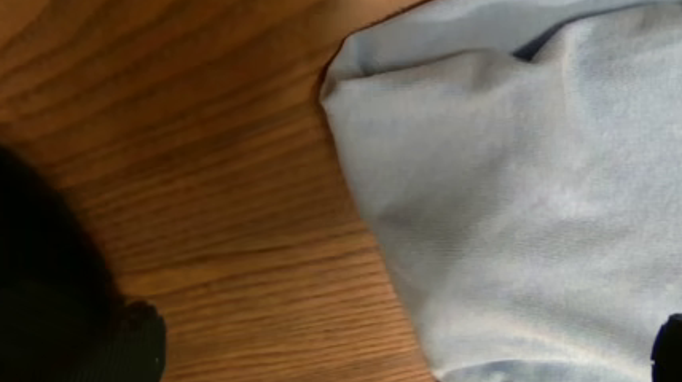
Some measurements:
Query: What's the sideways correction so the jaws line up with the pale blue cloth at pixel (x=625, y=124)?
a: left 74mm
b: right 74mm
Result: b: right 74mm
Query: find the forward offset of the pale blue cloth from the fingertips along the gripper's pointing direction
a: 201mm
b: 94mm
Result: b: 94mm
Query: Please tell me how far I should go up or down in the gripper's own frame to center on the pale blue cloth.
Result: up 1mm
